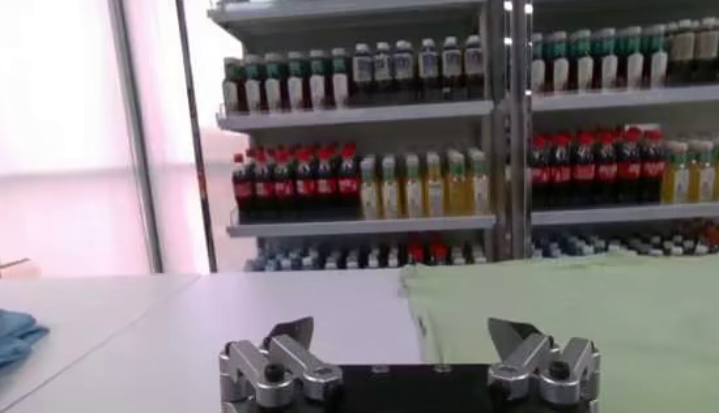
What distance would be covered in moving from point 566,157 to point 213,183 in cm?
149.2

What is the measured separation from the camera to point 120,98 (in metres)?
2.072

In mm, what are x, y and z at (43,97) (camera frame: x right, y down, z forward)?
(-1503, -518, 2120)

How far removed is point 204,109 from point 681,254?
6.336 ft

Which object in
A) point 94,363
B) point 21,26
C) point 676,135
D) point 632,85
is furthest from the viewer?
point 21,26

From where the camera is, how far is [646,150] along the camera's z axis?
129.7cm

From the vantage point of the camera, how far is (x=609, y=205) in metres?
1.320

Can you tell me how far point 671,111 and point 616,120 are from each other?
0.693ft

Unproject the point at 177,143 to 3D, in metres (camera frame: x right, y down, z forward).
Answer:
(-0.864, -0.299, 2.090)

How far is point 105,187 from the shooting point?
216.8 cm

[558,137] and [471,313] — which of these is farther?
[558,137]

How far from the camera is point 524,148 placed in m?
1.212

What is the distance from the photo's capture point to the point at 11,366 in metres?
0.482

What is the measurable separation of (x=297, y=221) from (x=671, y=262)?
1.038 meters

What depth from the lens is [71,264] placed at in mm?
2277

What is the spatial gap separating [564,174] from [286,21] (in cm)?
101.9

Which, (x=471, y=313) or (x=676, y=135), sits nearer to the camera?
(x=471, y=313)

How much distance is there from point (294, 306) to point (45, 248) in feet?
7.523

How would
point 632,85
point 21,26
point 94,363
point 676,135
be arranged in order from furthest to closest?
point 21,26, point 676,135, point 632,85, point 94,363

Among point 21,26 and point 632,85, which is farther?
point 21,26

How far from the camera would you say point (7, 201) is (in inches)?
88.78

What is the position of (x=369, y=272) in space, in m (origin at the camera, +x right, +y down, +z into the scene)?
(0.017, 0.107, 0.693)

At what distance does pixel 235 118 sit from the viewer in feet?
4.636
